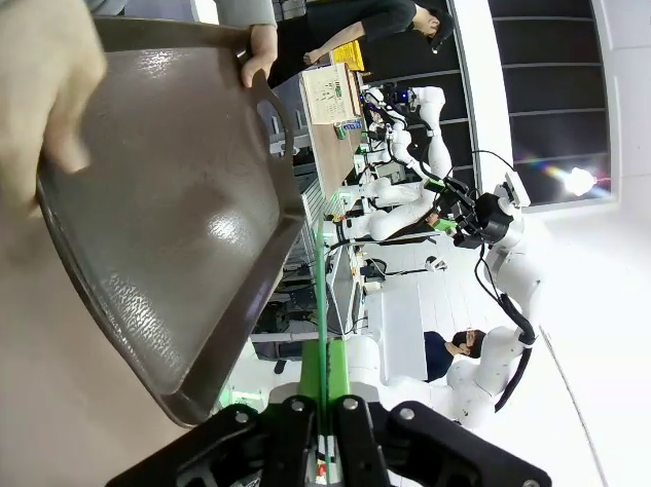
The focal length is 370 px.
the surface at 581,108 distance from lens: 464cm
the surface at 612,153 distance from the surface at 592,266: 231cm
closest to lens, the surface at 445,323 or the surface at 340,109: the surface at 340,109
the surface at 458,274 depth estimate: 440cm
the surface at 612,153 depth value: 473cm
